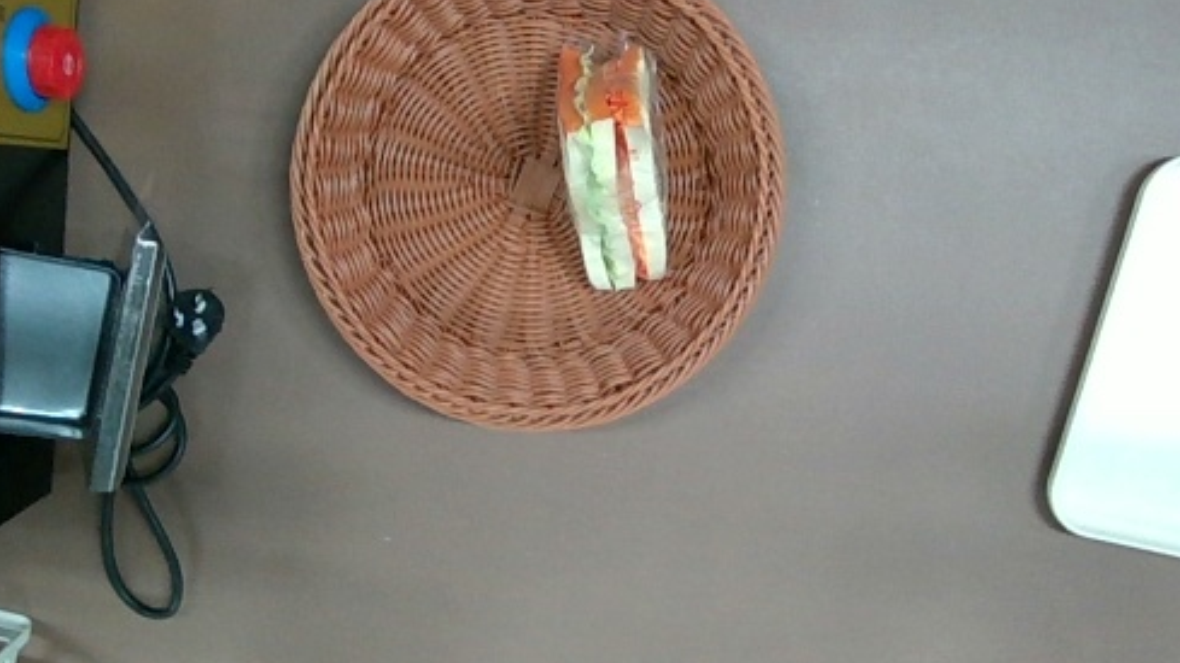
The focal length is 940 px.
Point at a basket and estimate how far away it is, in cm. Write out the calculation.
Location: (433, 203)
Edges: (290, 182), (783, 182)
Apparent span = 783 - 290 = 493 px
Physical span ≈ 28.9 cm
Distance from the camera = focal length × physical span / apparent span = 940 × 28.9 / 493 = 55.1 cm
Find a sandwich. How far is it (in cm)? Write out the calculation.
Location: (614, 167)
Edges: (563, 168), (660, 160)
Apparent span = √((660 - 563)² + (168 - 160)²) = 97 px
Physical span ≈ 5.1 cm
Distance from the camera = focal length × physical span / apparent span = 940 × 5.1 / 97 = 49.4 cm
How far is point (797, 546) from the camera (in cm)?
63.6
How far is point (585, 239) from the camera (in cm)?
54.5
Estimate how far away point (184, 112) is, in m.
0.589
